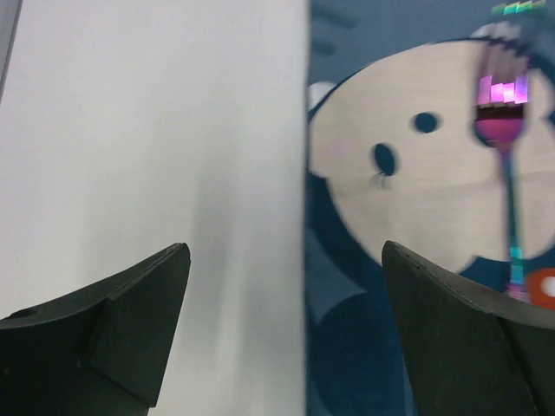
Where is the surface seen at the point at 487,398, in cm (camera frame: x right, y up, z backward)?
(4.5, -4.1, -7.3)

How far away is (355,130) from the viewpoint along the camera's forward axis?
19.4cm

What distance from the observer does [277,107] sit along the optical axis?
0.680 feet

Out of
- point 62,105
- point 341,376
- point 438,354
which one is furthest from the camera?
point 62,105

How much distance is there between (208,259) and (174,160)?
0.067 m

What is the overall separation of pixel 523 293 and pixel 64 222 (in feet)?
0.877

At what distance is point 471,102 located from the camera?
185 mm

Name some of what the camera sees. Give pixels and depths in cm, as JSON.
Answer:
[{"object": "fork", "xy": [503, 130], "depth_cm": 17.8}]

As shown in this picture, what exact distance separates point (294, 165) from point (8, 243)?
0.199 m

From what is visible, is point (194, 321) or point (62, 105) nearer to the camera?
point (194, 321)

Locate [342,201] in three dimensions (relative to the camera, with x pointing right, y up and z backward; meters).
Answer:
(0.033, 0.004, -0.187)

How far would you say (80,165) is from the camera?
227 millimetres

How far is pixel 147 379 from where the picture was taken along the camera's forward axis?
10.7 centimetres

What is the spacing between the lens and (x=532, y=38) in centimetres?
18.5

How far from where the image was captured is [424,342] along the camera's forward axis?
104 millimetres

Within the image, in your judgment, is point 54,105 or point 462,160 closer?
point 462,160

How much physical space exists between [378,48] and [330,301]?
15.0 centimetres

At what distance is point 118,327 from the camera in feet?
0.292
